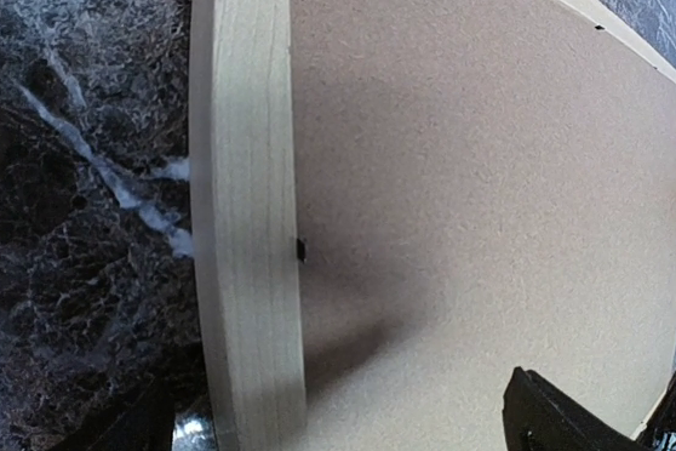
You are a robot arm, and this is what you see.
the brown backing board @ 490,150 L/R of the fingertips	Right
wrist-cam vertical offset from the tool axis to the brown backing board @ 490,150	Up 4 cm
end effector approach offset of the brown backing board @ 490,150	8 cm
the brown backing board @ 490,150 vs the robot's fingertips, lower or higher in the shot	Higher
